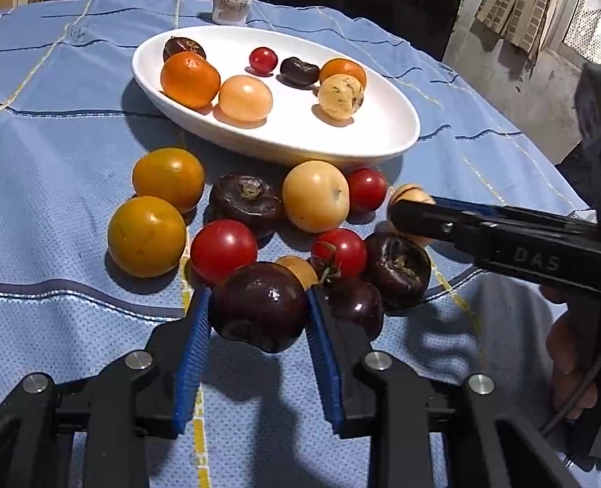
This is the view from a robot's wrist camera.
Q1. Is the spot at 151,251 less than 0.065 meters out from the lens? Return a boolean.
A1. False

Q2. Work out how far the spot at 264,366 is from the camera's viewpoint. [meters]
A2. Around 0.146 meters.

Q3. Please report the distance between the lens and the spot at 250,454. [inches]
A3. Around 4.7 inches.

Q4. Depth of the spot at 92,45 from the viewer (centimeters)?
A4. Around 29.2 centimeters.

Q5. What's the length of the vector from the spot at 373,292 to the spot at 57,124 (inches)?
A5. Around 9.6 inches.

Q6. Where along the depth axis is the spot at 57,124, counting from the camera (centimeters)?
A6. Around 20.0 centimeters.

